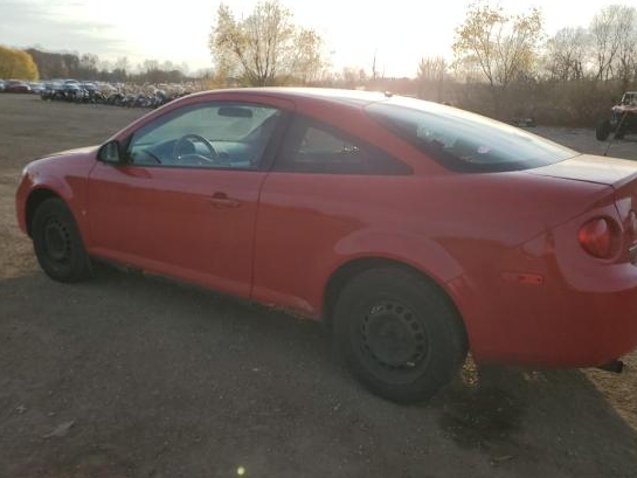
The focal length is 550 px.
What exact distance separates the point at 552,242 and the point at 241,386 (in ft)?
5.67

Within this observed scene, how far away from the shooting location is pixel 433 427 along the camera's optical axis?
2.60 metres

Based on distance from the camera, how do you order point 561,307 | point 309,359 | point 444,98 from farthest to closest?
point 444,98 > point 309,359 > point 561,307

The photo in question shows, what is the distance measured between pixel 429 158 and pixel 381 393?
120 centimetres

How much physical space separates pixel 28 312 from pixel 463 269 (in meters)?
2.99

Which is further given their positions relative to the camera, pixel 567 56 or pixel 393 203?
pixel 567 56

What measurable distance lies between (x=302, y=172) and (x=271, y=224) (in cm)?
33

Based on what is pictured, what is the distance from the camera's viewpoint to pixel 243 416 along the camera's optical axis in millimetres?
2669

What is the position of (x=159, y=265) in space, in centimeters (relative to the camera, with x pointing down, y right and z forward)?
(18, -104, 363)

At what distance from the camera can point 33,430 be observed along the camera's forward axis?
254cm

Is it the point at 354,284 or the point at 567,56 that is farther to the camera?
the point at 567,56

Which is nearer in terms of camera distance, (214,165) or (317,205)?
(317,205)

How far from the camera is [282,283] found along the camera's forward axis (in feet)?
10.00

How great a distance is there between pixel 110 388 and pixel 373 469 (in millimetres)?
1455

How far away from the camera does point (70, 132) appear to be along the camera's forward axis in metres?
18.8

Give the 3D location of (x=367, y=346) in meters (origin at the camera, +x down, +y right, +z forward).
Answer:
(0.55, 0.25, 2.81)

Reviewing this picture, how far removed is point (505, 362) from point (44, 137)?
1724cm

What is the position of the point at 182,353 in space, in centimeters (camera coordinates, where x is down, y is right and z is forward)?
(68, -80, 328)

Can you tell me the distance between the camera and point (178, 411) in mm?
2699

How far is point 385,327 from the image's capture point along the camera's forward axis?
2719mm

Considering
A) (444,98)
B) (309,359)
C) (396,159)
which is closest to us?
(396,159)

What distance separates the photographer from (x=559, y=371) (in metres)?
3.15

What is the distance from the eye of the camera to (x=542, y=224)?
2.25m
